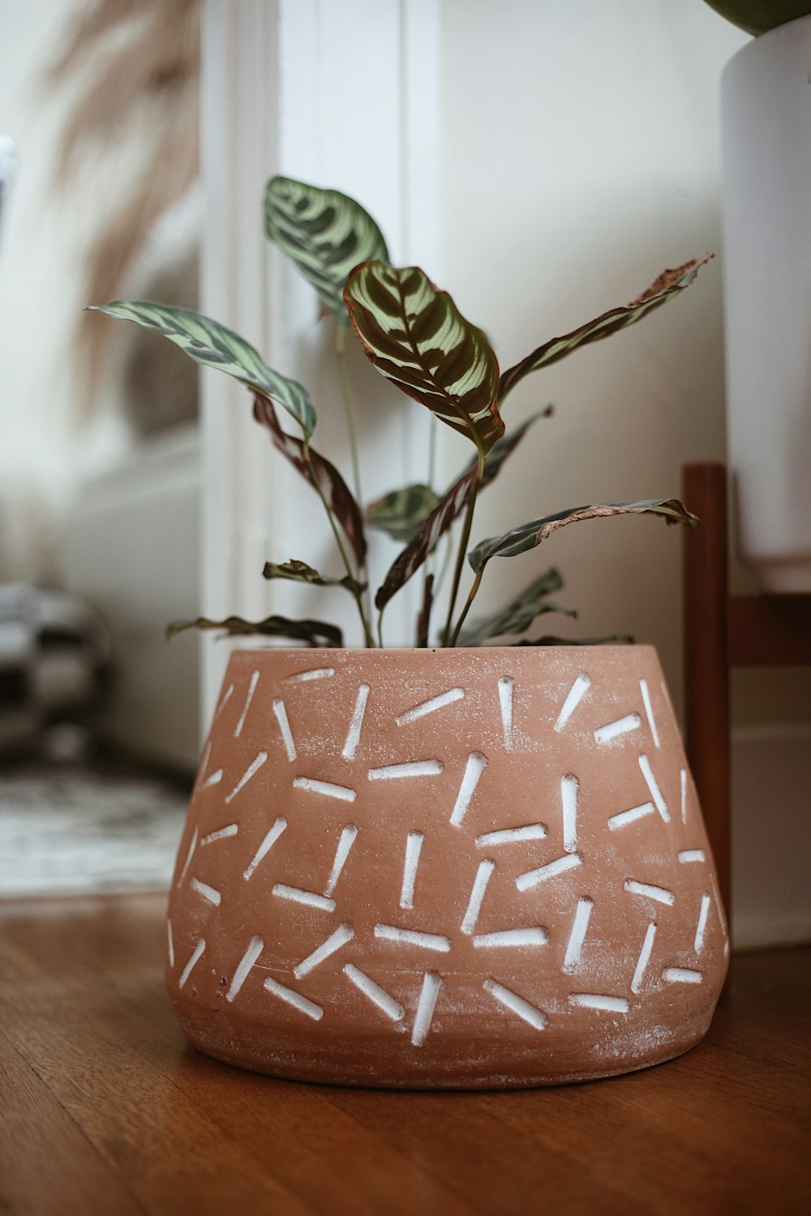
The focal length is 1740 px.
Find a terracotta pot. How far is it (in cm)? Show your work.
Pixel: (444, 870)
Edges: (177, 870), (711, 870)
Size in pixels = 711 - 177 = 534 px
True size ≈ 17.8 cm
Depth = focal length × true size / size in pixels = 1740 × 17.8 / 534 = 58.0 cm
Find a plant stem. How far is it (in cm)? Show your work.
Pixel: (353, 439)
Edges: (338, 327), (370, 619)
Size in pixels = √((370 - 338)² + (619 - 327)²) = 294 px
True size ≈ 12.4 cm
Depth = focal length × true size / size in pixels = 1740 × 12.4 / 294 = 73.4 cm
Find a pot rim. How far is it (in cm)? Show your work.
Pixel: (445, 649)
Edges: (233, 649), (657, 649)
Size in pixels = 657 - 233 = 424 px
True size ≈ 14.4 cm
Depth = focal length × true size / size in pixels = 1740 × 14.4 / 424 = 59.1 cm
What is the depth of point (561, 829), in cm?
57.9
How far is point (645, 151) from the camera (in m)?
0.82
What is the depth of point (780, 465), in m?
0.68
